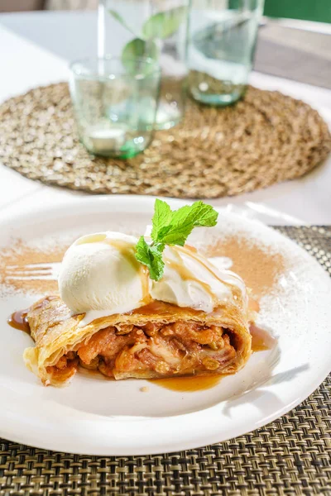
Query: How distant is the flaky puff pastry seen at column 161, row 314 from the clear glass tumbler seen at column 115, row 104, in inches?
Result: 15.3
Query: How far would I have to move to get from the surface at column 148, row 77 to the mint sprig seen at column 171, row 231 in a straight line, in inches?
Result: 13.6
Query: Looking at this photo, is the clear glass tumbler seen at column 115, row 104 or the surface at column 244, row 342 farther from where the picture was taken?
Result: clear glass tumbler seen at column 115, row 104
Query: what's the gap in depth from the surface at column 2, row 407 to the surface at column 148, row 77
[inches]
Result: 15.0
Query: Guess how far the surface at column 17, row 139 is from the lens. [inches]
Result: 37.7
